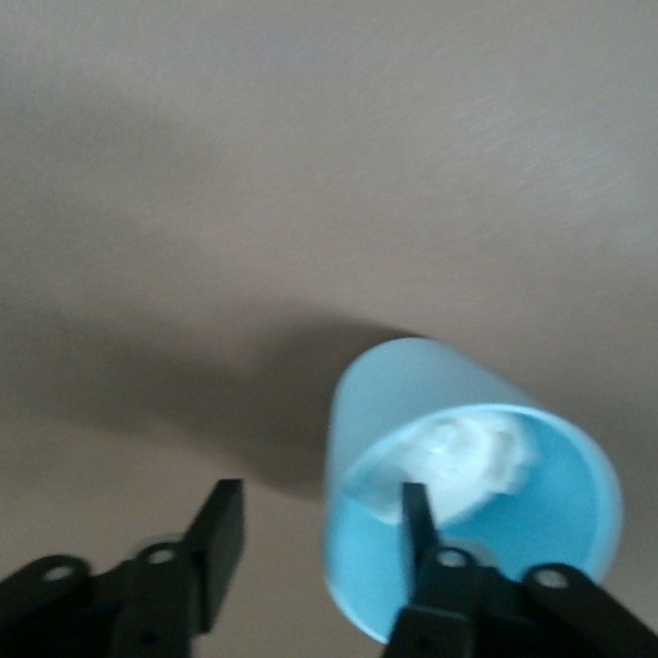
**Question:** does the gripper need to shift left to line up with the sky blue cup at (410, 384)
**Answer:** No

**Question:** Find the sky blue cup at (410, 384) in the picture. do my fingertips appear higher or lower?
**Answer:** Lower

